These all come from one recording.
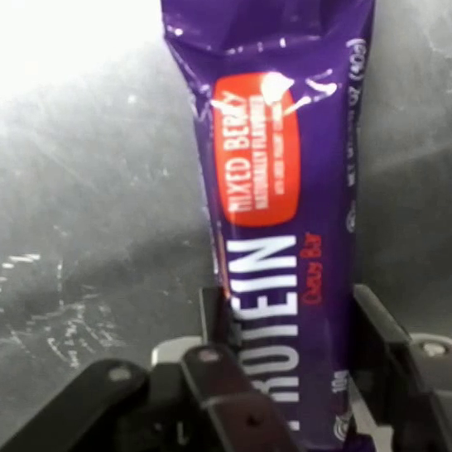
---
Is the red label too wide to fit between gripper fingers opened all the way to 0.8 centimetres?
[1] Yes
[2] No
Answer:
1
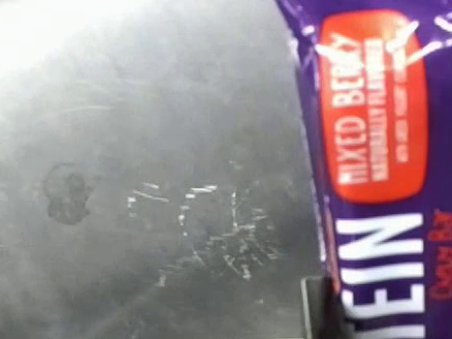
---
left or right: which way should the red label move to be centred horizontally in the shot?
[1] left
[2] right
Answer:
1
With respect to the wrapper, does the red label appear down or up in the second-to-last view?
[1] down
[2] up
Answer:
1
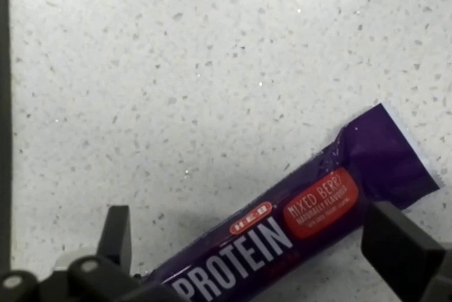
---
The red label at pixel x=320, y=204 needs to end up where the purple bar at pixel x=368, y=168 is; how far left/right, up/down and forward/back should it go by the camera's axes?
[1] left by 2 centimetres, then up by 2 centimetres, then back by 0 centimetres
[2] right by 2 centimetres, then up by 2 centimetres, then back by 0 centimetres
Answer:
2
